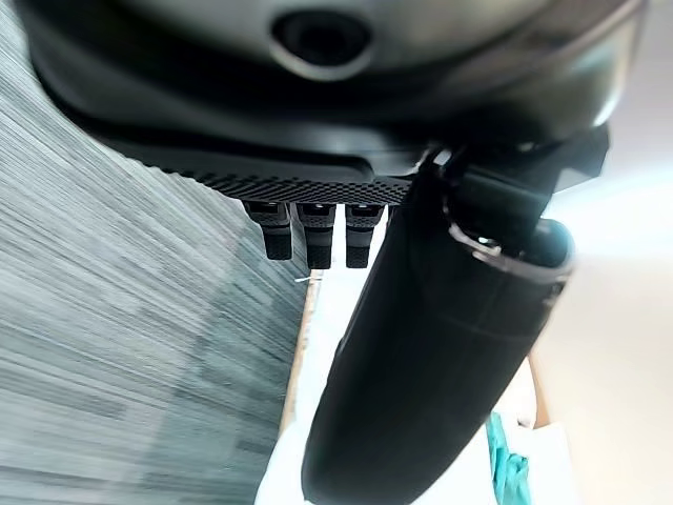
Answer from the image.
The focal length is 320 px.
Given the spot at (378, 152) and the spot at (130, 400), return the one closer to the camera. Answer: The spot at (378, 152)
Between the spot at (9, 267) and the spot at (242, 392), how far is it? A rough figure will do. Answer: 25 in
I need to know: is the spot at (63, 155) nearer the camera than the spot at (222, 270) is? Answer yes or no. Answer: Yes
Depth of the spot at (398, 342) from the viewer? A rough figure will do. Answer: 3 in
How much distance separates the camera from the spot at (242, 392)? A rough figure will do. Answer: 38 in
dist the spot at (378, 152) to the spot at (63, 155)? A rough figure will do. Answer: 35 in
Depth of the spot at (9, 267) from the viewer? A rough figure will do. Answer: 22 in
How much is the distance from the spot at (130, 400) to the spot at (222, 270)? A rough figure will do. Answer: 16 in
